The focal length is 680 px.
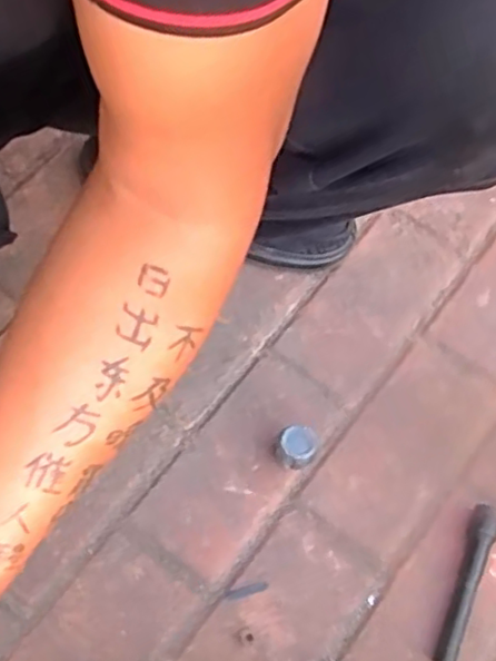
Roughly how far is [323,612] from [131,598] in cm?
15.1

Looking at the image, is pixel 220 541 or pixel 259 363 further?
pixel 259 363

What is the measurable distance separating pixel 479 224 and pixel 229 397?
30.8 centimetres

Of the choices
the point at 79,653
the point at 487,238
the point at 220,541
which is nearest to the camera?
the point at 79,653

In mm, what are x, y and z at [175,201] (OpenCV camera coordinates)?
(-30, -50, 274)

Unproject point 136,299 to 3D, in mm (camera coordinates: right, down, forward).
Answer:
(-48, -12, 287)

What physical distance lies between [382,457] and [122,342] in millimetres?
336

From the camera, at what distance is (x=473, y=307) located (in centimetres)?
66.0

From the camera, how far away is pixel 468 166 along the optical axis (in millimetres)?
302

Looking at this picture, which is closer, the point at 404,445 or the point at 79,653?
the point at 79,653

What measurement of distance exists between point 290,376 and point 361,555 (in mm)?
163

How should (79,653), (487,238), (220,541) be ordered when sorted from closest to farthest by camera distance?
(79,653), (220,541), (487,238)

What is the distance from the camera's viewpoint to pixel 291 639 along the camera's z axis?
0.511 metres

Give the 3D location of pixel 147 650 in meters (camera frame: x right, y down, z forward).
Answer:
(-0.077, 0.246, 0.495)

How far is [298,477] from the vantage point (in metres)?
0.568

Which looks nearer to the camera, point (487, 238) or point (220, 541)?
point (220, 541)

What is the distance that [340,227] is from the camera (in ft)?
2.078

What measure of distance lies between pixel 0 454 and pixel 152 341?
0.085m

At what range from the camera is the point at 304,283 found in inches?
26.08

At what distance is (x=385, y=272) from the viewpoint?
0.674 m

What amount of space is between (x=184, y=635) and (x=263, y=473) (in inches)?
5.72

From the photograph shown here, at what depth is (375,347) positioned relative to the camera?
0.633 meters

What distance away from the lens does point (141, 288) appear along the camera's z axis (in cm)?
28.7
